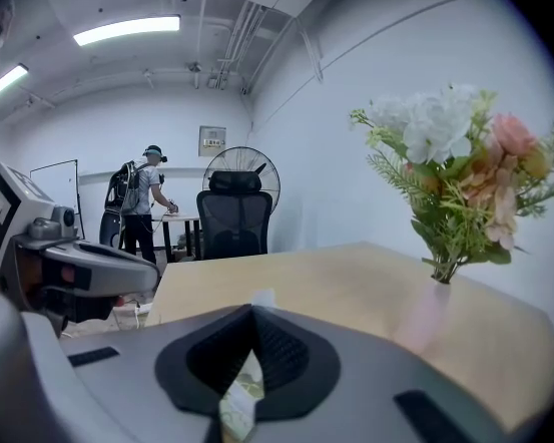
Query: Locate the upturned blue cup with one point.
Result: I can't tell, because I don't see any upturned blue cup.
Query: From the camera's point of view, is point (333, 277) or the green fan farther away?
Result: I'd need a view that shows the green fan, and this one doesn't.
Query: What's the depth to point (267, 272)? In inches, please.
Result: 16.1 in
Query: distance from camera to point (251, 225)? In inches, please.
Result: 40.7 in
